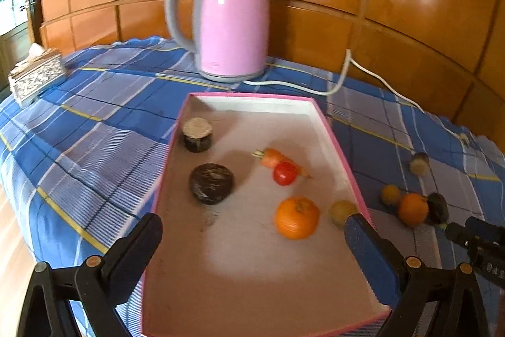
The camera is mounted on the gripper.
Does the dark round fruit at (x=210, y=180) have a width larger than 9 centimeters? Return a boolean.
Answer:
False
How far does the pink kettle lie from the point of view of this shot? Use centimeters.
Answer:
~32.6 centimeters
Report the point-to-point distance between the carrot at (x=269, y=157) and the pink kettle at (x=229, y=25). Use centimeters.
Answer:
~24.1 centimeters
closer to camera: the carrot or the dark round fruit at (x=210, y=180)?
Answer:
The dark round fruit
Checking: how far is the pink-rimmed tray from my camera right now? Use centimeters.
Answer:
~15.2 centimeters
